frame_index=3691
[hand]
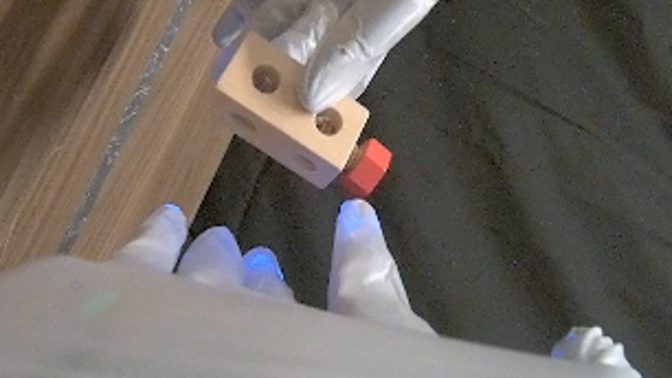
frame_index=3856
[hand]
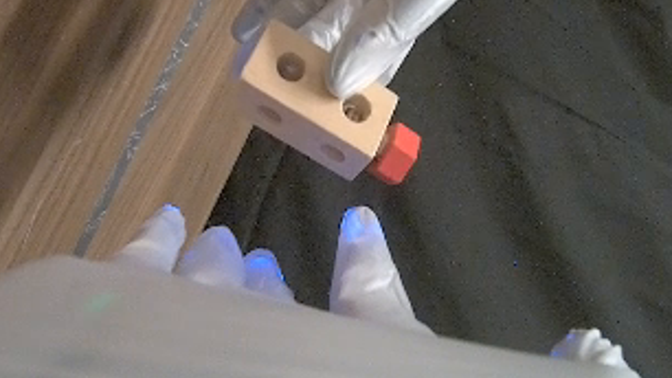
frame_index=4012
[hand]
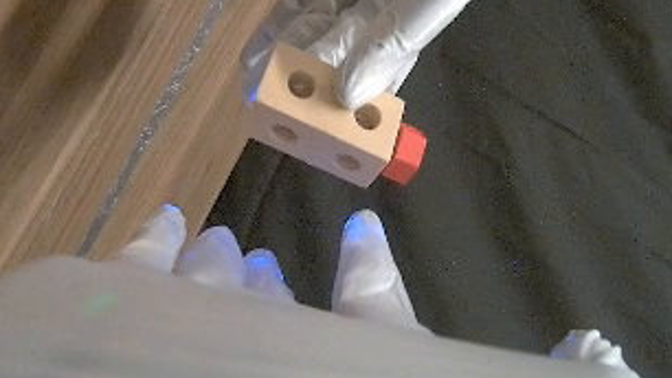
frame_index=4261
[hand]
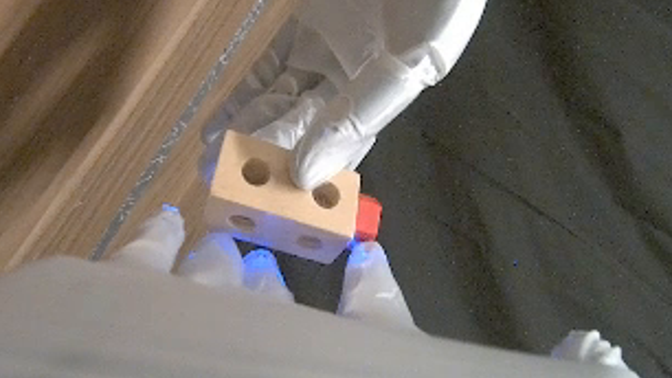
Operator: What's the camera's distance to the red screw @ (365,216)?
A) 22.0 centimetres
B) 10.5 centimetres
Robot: A)
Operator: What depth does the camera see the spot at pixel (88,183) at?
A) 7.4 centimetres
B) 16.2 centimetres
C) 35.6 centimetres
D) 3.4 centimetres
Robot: C)
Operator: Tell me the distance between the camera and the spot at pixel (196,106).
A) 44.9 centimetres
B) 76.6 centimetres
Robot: A)
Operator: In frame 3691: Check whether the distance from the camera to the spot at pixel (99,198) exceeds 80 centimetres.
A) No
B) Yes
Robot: A)
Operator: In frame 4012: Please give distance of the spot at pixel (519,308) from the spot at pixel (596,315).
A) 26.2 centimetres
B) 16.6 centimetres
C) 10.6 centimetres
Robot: C)
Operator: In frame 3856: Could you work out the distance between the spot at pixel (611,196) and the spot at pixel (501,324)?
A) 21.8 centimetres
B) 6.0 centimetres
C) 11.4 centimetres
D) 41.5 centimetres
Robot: A)
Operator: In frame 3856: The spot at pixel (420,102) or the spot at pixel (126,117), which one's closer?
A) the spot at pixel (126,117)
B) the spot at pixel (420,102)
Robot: A)
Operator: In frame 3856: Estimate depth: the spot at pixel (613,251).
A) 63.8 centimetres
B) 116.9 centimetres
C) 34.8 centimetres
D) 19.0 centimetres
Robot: A)
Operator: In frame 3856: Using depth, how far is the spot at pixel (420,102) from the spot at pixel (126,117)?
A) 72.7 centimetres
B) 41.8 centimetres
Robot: B)
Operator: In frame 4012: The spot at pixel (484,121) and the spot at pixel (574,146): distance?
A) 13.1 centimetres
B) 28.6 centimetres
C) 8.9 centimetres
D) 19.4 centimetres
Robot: A)
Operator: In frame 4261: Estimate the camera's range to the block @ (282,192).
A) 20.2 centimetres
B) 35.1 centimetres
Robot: A)
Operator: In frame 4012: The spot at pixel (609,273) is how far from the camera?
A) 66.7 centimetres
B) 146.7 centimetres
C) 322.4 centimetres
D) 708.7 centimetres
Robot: A)
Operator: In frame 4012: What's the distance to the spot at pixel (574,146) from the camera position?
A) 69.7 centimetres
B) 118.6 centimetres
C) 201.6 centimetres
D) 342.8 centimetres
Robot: A)
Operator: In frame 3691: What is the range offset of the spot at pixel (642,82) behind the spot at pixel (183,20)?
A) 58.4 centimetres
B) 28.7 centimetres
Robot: B)
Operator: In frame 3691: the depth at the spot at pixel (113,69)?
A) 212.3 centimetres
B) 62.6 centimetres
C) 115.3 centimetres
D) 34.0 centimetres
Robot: D)
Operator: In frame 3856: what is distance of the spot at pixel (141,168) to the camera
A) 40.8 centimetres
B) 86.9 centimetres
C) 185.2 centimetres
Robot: A)
